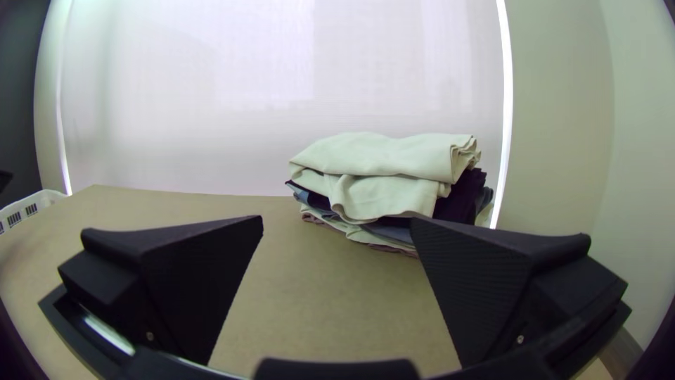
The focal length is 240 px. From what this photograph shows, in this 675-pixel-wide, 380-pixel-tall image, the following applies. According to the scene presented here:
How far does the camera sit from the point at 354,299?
243 mm

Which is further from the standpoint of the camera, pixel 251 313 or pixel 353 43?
pixel 353 43

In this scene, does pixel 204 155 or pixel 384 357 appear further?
pixel 204 155

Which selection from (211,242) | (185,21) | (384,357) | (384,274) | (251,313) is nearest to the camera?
(211,242)

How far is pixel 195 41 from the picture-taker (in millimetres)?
536

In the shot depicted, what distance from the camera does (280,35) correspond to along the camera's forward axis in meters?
0.545

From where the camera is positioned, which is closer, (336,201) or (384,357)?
(384,357)

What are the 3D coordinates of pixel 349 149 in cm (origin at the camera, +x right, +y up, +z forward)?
(1.8, 1.9, 38.2)

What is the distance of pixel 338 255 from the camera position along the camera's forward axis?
0.332 meters

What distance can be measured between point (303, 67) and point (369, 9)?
0.232 metres

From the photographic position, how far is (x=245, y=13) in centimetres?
52.6

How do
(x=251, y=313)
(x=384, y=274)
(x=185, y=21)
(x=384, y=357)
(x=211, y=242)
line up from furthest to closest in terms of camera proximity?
(x=185, y=21)
(x=384, y=274)
(x=251, y=313)
(x=384, y=357)
(x=211, y=242)

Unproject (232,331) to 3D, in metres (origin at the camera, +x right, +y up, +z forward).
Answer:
(-0.107, -0.172, 0.182)

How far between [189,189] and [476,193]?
2.387ft

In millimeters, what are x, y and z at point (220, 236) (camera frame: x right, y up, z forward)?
(-39, -25, 71)

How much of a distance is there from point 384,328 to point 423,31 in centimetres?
64.6

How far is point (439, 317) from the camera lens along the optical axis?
20.2 centimetres

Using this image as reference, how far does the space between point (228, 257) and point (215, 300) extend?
1.6cm

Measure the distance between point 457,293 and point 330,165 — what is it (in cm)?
32.2

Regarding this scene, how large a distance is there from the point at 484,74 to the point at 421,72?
0.208m

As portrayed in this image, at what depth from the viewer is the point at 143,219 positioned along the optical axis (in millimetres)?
388

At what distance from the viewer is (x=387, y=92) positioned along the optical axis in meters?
0.587

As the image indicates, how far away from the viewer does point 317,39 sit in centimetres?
55.1
